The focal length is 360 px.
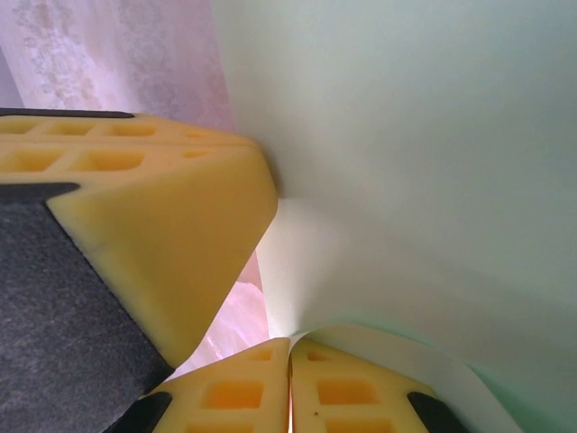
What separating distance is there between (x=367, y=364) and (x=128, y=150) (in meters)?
0.06

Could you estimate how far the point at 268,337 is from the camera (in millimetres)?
112

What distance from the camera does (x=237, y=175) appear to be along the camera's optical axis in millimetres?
66

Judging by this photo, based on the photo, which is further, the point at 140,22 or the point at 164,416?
the point at 140,22

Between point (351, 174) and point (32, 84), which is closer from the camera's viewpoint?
point (351, 174)

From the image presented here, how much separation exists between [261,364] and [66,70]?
0.678ft

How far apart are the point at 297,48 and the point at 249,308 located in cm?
8.1

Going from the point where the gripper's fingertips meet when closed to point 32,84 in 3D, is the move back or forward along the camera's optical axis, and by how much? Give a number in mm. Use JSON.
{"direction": "forward", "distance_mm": 220}

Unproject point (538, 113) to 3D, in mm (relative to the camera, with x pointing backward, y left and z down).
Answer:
(-38, -27, -11)

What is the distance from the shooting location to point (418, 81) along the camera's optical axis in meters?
0.05

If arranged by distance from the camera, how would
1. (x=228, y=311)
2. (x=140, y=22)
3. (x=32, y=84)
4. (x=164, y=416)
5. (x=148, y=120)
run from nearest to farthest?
(x=164, y=416), (x=148, y=120), (x=140, y=22), (x=228, y=311), (x=32, y=84)

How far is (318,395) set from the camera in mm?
63

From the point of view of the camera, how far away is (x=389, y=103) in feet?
0.17

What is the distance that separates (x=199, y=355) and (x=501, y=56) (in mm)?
186

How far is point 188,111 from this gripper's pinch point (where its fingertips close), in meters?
0.07

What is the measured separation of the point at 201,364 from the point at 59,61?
7.44 inches

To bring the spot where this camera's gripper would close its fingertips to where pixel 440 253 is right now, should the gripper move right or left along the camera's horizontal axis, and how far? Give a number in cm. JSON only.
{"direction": "right", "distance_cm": 2.2}

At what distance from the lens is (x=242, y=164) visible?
0.220 ft

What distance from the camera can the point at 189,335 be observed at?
0.201 ft

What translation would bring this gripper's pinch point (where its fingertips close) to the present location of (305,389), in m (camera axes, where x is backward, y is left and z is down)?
(0.029, -0.002, -0.004)

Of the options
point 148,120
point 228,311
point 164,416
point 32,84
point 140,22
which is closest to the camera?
point 164,416

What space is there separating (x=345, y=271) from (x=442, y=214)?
26mm

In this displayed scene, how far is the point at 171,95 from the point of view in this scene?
0.342ft

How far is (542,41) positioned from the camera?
0.04m

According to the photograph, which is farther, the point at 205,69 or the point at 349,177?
the point at 205,69

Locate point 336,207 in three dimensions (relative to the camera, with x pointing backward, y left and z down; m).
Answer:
(-0.067, -0.009, -0.002)

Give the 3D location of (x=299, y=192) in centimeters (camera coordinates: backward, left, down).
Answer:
(-7.4, -0.2, -0.6)
